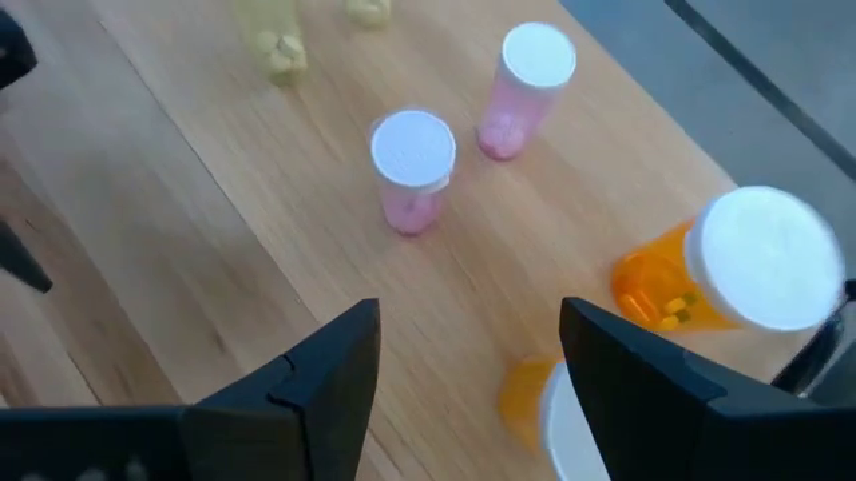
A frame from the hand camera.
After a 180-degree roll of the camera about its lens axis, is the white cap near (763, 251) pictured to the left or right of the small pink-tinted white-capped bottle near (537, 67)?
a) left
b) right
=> a)
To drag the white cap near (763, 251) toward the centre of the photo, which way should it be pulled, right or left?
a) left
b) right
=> a)
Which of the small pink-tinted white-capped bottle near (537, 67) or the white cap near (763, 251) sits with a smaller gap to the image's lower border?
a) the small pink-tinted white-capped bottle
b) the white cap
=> b)
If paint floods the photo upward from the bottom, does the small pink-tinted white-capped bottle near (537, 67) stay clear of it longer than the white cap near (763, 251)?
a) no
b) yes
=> b)
